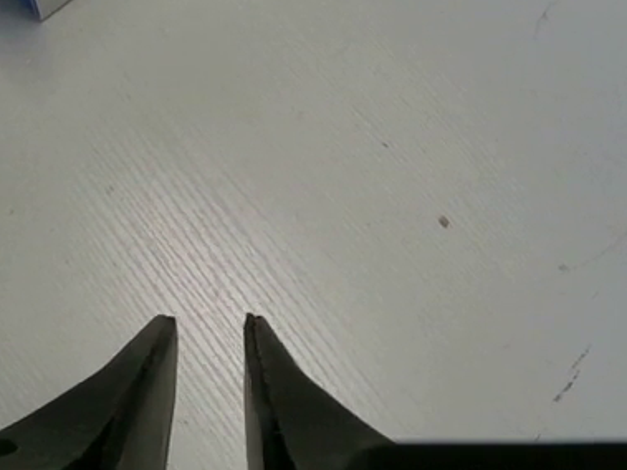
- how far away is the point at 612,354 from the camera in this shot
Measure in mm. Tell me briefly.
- Its depth is about 379 mm.
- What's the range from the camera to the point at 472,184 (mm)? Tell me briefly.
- Approximately 392 mm.
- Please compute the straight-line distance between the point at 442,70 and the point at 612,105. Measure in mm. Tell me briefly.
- Looks like 112 mm.
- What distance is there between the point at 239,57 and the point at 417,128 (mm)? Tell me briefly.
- Straight line: 114 mm.
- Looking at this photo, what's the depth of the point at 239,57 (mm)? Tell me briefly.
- The point at 239,57 sits about 384 mm away.
